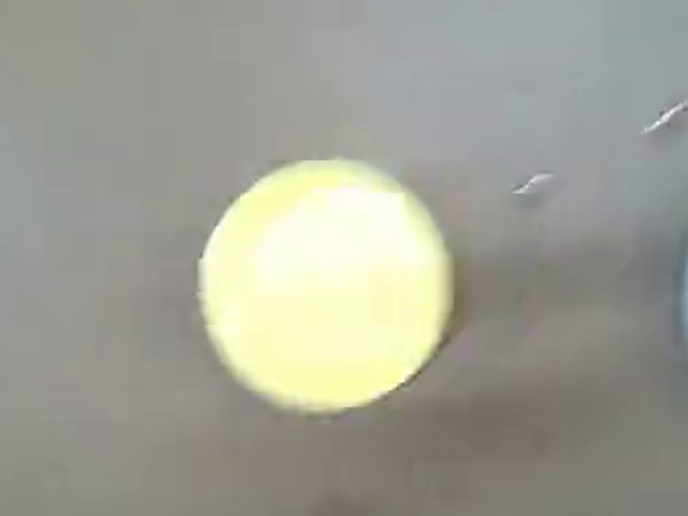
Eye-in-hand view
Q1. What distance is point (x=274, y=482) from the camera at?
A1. 45 cm

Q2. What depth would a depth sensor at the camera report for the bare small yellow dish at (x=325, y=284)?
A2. 43 cm

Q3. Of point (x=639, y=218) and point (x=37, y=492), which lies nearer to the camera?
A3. point (x=639, y=218)

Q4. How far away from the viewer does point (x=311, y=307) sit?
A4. 43 cm

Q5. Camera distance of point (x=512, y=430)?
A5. 42 cm

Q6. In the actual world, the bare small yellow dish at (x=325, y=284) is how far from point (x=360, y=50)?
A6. 12 cm

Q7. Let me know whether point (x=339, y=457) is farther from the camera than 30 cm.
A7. yes

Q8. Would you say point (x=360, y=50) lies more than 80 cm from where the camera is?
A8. no

